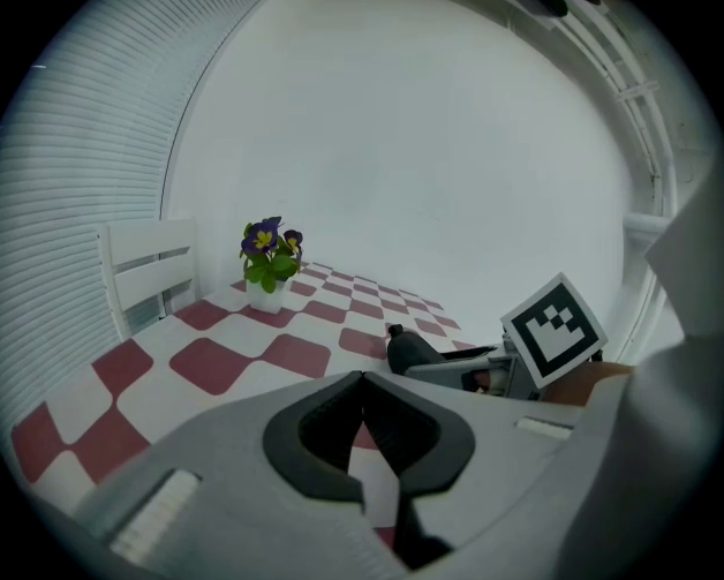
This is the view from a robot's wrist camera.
Pixel (413, 180) lies at roughly 56.8 cm from the camera.
Looking at pixel (263, 293) and pixel (406, 162), the camera sits closer to pixel (263, 293).
Pixel (241, 197) lies at roughly 57.3 cm from the camera.
Seen from the camera, pixel (484, 336) lies at a depth of 78.1 cm.
Weighing pixel (482, 171) against pixel (208, 291) for camera distance, the nearer is pixel (482, 171).
Going straight from pixel (484, 336) to pixel (263, 293) covers 98.1 cm.
